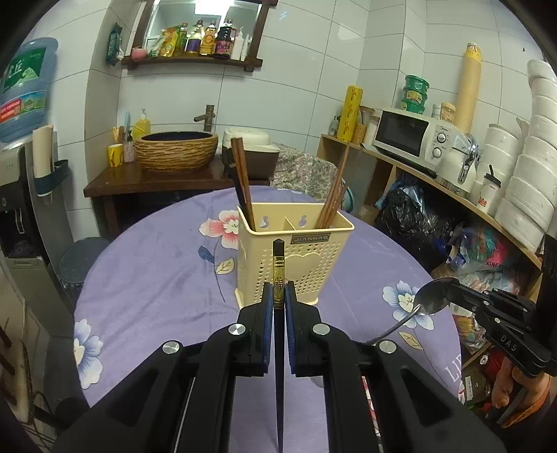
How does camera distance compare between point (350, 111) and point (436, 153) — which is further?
point (350, 111)

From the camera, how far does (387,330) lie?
30.0 cm

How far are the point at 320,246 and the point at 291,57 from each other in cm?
126.8

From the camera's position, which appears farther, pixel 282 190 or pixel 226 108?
pixel 226 108

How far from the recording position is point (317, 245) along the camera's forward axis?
0.260 metres

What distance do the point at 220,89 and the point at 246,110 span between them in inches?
8.22

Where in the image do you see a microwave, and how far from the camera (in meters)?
(411, 136), 0.800 meters

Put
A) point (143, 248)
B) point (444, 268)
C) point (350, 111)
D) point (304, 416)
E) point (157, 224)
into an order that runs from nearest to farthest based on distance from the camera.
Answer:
point (304, 416) → point (143, 248) → point (157, 224) → point (444, 268) → point (350, 111)

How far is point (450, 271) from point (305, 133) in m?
1.141

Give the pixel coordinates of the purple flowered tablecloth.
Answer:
(157,279)

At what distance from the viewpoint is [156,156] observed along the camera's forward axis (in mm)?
673

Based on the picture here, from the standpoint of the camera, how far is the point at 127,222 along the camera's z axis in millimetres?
855

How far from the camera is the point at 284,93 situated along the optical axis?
1.082 meters

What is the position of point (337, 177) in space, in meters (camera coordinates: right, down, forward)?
(0.088, -0.086, 0.310)

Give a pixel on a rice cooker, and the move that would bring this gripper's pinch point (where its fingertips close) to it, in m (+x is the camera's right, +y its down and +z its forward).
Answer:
(254,153), offset (-0.090, -0.328, 0.613)

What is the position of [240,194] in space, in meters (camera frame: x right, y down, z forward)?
(-0.047, -0.047, 0.253)

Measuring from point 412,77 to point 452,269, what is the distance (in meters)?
0.974

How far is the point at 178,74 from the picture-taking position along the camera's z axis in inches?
31.60

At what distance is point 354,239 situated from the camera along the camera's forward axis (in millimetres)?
549

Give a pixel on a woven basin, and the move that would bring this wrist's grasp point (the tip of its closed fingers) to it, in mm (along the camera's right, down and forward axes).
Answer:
(176, 150), offset (-379, -343, 551)

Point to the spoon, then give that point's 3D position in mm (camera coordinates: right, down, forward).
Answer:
[430,296], at (156, 65, 173)

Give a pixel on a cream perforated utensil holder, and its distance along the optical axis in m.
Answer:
[296, 258], 0.258 m

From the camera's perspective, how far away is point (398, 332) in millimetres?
309
